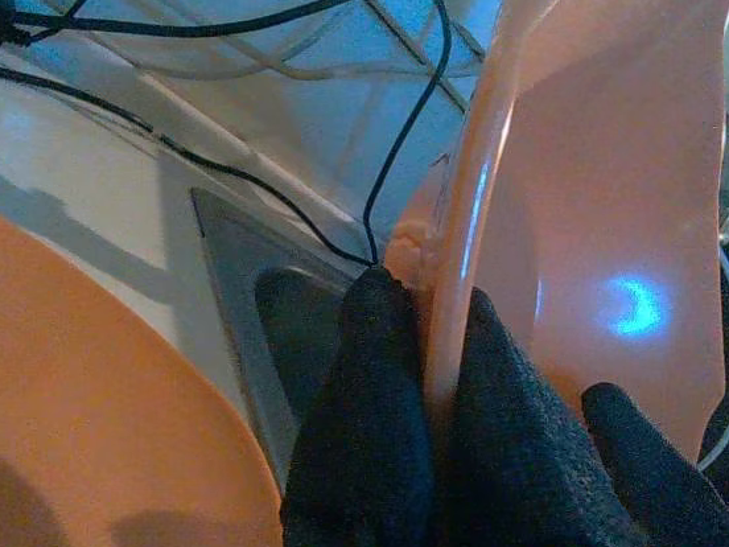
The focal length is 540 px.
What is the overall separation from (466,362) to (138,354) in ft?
0.498

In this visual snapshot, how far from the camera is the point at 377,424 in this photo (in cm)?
6.0

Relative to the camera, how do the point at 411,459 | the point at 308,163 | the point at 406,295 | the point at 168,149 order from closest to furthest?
the point at 411,459 < the point at 406,295 < the point at 168,149 < the point at 308,163

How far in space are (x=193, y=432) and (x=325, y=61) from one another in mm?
355

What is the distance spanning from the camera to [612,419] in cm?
17.4

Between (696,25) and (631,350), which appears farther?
(631,350)

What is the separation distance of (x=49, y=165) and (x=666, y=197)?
284 millimetres

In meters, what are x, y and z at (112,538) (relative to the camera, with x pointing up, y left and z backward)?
(-0.071, 0.068, -0.143)

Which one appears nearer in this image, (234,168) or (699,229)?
(699,229)

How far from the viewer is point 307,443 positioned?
63 millimetres

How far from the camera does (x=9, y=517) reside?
129mm

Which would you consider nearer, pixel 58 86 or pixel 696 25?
pixel 696 25

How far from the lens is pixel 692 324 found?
7.87 inches

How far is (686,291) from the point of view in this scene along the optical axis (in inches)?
7.85

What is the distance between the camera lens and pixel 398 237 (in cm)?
10.6

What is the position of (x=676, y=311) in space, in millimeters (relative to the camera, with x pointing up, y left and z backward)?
(-14, -119, -200)

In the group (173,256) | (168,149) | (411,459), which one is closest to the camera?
(411,459)

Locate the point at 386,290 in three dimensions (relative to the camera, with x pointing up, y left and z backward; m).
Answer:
(-0.003, -0.003, -0.079)

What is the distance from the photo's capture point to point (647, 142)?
0.179 metres

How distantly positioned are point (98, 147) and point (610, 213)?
0.947ft

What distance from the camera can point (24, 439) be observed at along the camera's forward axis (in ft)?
0.474

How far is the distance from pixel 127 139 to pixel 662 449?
1.155 ft
